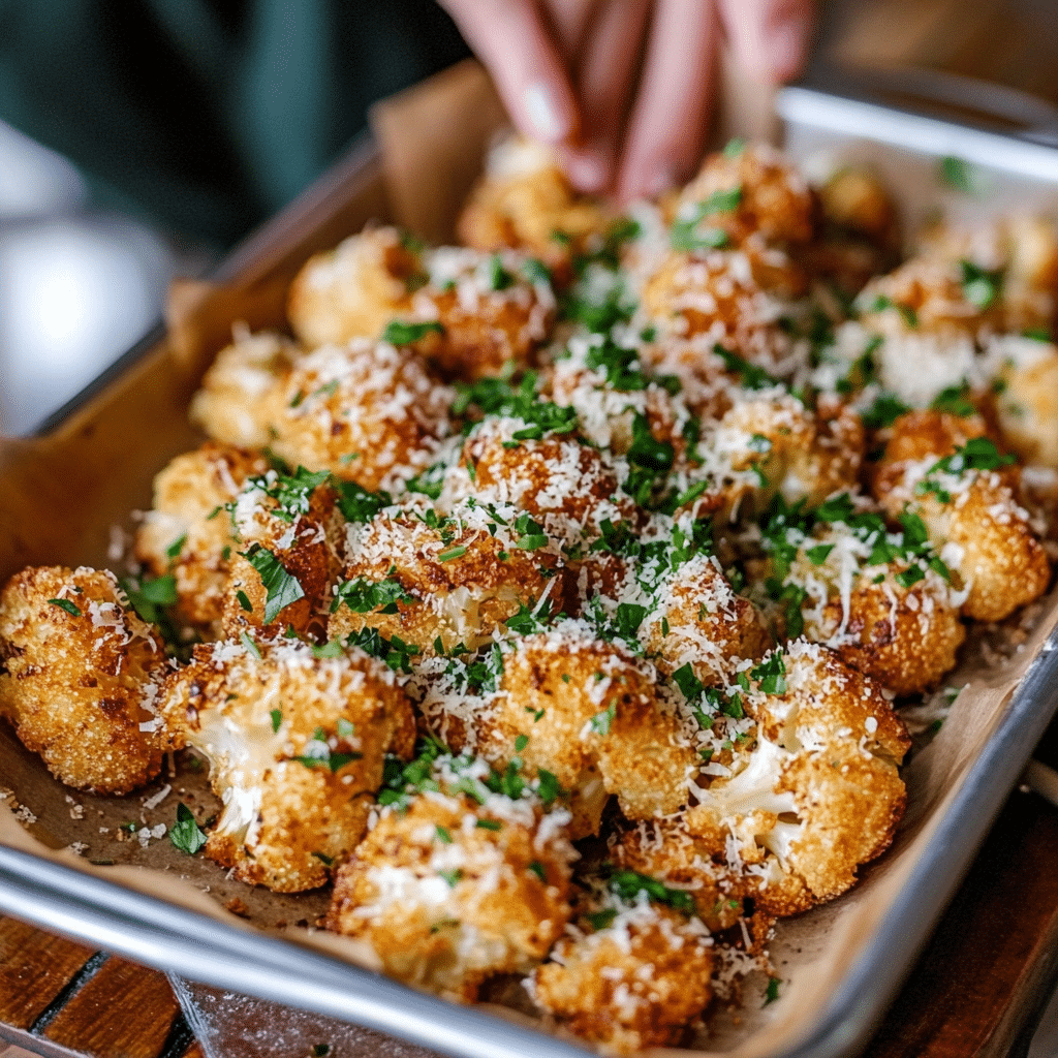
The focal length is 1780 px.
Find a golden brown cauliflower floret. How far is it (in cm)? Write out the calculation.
Pixel: (806, 782)
Endpoints: (770, 913), (836, 655)
Size in pixels = sqrt((836 - 770)^2 + (913 - 655)^2) = 266 px
Actual size: about 5.0 cm
Depth = focal length * actual size / size in pixels = 1780 * 5.0 / 266 = 33.5 cm
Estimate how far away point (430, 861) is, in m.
0.31
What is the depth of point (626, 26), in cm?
48.8
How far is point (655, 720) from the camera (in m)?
0.33
